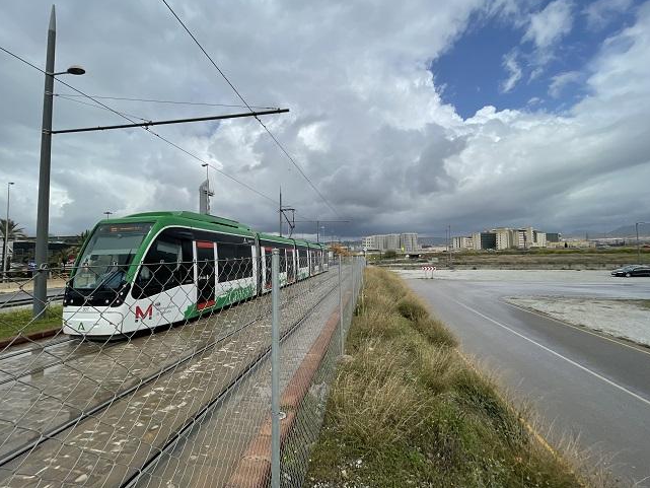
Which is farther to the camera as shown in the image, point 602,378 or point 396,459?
point 602,378

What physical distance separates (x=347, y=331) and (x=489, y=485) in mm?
5134

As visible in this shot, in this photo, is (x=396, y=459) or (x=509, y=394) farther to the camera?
(x=509, y=394)

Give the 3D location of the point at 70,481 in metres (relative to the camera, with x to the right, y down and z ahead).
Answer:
(-2.43, 2.27, 3.35)

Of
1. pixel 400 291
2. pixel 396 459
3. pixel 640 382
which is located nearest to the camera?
pixel 396 459

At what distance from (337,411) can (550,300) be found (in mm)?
20907

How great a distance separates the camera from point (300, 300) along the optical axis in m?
6.57

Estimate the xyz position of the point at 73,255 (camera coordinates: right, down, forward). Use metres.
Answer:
(-10.34, 0.48, 14.40)

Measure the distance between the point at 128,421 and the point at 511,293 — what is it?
2504cm

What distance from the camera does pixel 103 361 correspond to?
6834 millimetres

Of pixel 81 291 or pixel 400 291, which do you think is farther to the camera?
pixel 400 291

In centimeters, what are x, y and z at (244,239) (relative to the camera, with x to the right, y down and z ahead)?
(-314, -14, 1373)

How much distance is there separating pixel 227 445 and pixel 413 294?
1349 cm

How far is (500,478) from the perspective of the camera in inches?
137

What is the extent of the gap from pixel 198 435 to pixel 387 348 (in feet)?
11.7

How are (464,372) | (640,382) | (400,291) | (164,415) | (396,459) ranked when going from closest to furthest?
(396,459) → (164,415) → (464,372) → (640,382) → (400,291)

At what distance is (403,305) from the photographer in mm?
13211

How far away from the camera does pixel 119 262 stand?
7.95 meters

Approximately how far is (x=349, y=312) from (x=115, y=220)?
6.37 m

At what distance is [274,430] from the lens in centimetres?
232

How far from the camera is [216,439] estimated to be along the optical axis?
3976 millimetres

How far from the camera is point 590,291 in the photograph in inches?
1006

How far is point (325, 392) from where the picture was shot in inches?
188
